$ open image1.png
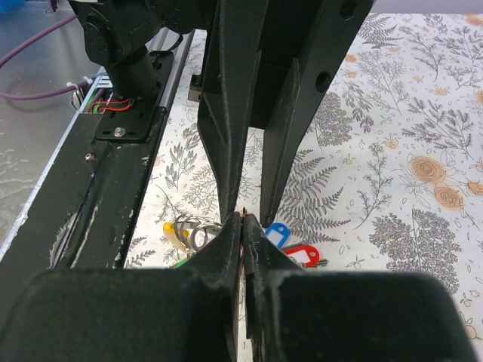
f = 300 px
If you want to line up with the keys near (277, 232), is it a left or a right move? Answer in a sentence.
The side of the gripper that the keys near (277, 232) is on is the right.
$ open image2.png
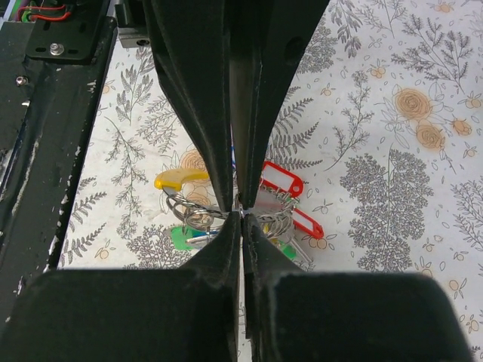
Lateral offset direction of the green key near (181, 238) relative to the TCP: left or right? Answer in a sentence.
To bring the tool in line with the green key near (181, 238), nudge it left.
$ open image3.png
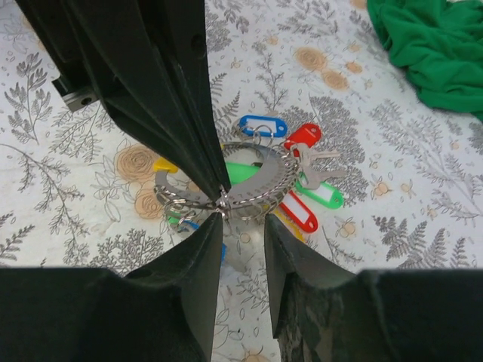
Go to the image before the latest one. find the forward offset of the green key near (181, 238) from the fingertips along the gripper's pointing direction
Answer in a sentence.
The forward distance from the fingertips along the tool axis to the green key near (181, 238) is 4.8 centimeters.
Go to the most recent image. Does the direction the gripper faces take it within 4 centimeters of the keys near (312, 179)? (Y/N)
N
